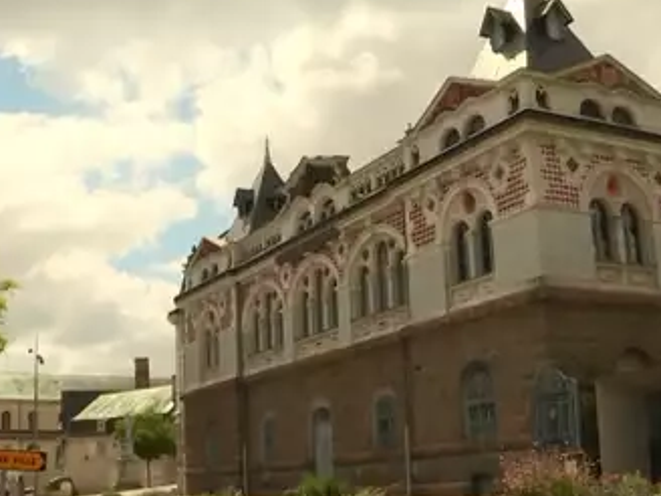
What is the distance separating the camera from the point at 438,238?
30.0m

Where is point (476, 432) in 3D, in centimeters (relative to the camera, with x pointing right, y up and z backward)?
(399, -505, -2757)

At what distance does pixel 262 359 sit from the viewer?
4075 cm

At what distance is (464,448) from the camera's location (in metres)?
27.7

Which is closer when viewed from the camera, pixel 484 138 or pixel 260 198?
pixel 484 138

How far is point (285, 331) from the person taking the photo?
39.1 m

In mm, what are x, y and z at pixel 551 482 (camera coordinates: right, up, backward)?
(3957, -4217, -18110)

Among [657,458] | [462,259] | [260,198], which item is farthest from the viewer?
[260,198]

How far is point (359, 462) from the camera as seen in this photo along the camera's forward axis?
32645mm

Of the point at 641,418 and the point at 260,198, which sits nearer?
the point at 641,418

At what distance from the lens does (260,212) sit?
1818 inches

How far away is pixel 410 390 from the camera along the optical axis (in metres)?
30.4

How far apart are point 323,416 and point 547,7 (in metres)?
15.7

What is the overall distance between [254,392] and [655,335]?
18.4 m

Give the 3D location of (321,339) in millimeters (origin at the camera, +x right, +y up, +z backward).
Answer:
(-332, -3329, -36371)

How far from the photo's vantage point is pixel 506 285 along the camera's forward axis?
88.6 feet

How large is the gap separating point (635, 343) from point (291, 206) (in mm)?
16410

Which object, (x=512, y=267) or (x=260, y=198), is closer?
(x=512, y=267)

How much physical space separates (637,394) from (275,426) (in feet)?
56.3

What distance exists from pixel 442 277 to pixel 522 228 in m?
3.67

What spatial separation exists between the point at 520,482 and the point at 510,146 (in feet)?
37.3

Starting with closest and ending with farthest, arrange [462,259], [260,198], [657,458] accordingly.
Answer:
[657,458]
[462,259]
[260,198]

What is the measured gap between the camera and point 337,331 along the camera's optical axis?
116 feet
